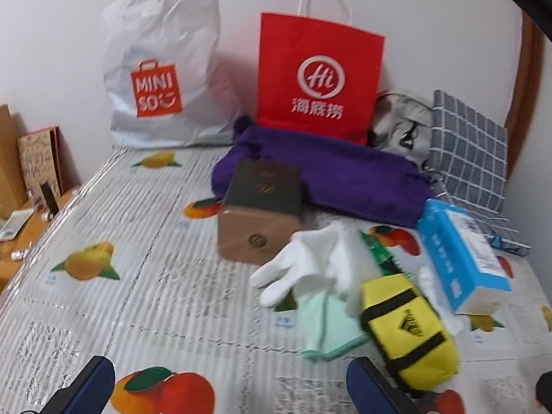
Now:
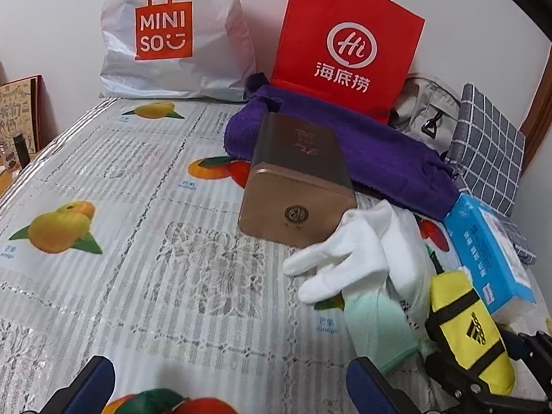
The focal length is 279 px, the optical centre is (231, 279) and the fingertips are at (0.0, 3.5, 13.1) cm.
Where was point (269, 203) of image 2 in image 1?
[236, 235]
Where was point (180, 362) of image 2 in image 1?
[171, 349]
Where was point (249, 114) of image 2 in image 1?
[231, 159]
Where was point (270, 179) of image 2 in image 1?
[233, 217]
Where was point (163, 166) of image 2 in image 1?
[164, 210]
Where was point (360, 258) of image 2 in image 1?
[296, 270]
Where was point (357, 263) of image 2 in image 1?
[294, 274]
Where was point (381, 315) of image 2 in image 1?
[328, 314]
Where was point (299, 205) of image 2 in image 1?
[258, 234]
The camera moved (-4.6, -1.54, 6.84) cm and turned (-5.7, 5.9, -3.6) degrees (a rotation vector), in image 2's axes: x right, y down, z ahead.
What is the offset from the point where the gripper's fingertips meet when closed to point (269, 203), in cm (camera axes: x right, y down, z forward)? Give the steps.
Match in image 1: (236, 235)
Lens distortion: small
Without the rotation = (236, 235) rotated by (5.7, -5.9, 3.6) degrees = (211, 205)
Disparity in x = 211 - 269 = -58 px
Pixels from centre = 211 - 231 = -20 px
Depth = (focal length · move right - pixels from centre · move ahead) / disparity = (279 · (-4.6) - (-20) · 6.84) / (-58) = (-1283.4 - (-136.8)) / (-58) = -1146.6 / (-58) = 19.8 cm
Right of the camera ≈ 2.8 cm
Down from the camera ≈ -5.5 cm
From the fingertips = (right, down, depth) - fingertips = (2.8, -5.5, 19.8) - (0.0, 3.5, 13.1) = (2.8, -9.0, 6.7) cm
Between the fingers? no
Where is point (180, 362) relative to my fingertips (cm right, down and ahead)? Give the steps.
Match in image 1: (171, 349)
Lens distortion: small
Without the rotation = (171, 349) rotated by (5.7, -5.9, 3.6) degrees = (138, 317)
Disparity in y = 317 - 362 = -45 px
Pixels from centre = 317 - 279 = 38 px
Depth = (focal length · move down - pixels from centre · move ahead) / disparity = (279 · (-1.54) - 38 · 6.84) / (-45) = (-429.66 - 259.92) / (-45) = -689.58 / (-45) = 15.3 cm
Right of the camera ≈ -2.9 cm
Down from the camera ≈ 4.8 cm
From the fingertips = (right, down, depth) - fingertips = (-2.9, 4.8, 15.3) - (0.0, 3.5, 13.1) = (-2.9, 1.3, 2.2) cm
Between the fingers? no
